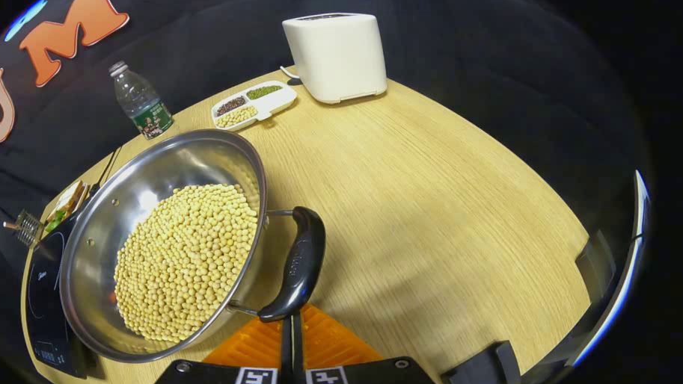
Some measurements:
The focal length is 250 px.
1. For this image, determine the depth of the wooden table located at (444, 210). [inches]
7.8
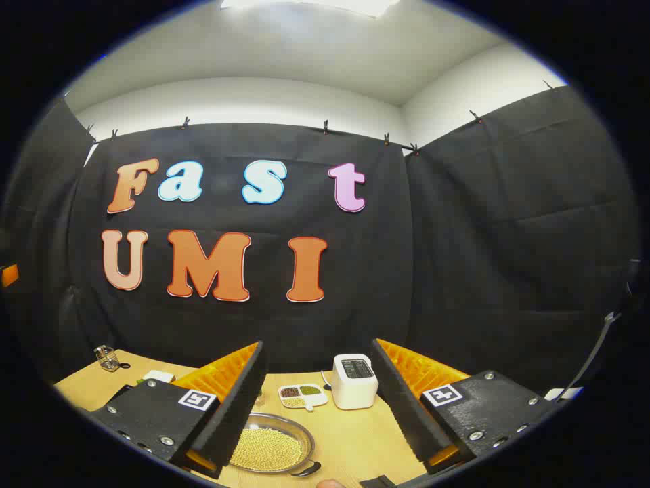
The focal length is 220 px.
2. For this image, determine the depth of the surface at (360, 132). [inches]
75.6
